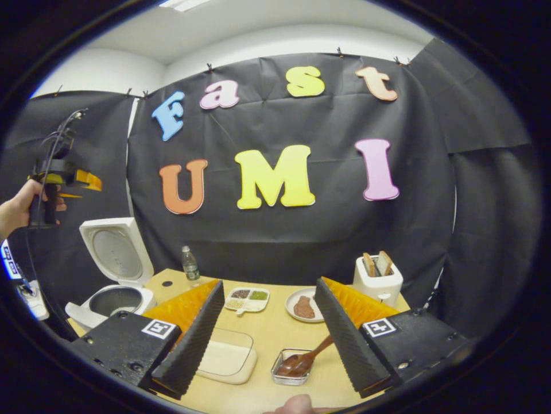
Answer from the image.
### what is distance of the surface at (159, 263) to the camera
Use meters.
Approximately 0.936 meters.

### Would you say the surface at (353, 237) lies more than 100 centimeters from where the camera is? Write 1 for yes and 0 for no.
0

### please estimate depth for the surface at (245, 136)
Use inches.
The surface at (245, 136) sits about 32.6 inches away.

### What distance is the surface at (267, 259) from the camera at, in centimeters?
That's 81.7 centimeters.

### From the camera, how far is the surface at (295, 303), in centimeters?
Close to 56.4 centimeters.

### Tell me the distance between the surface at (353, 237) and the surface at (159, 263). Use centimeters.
Around 111.8 centimeters.

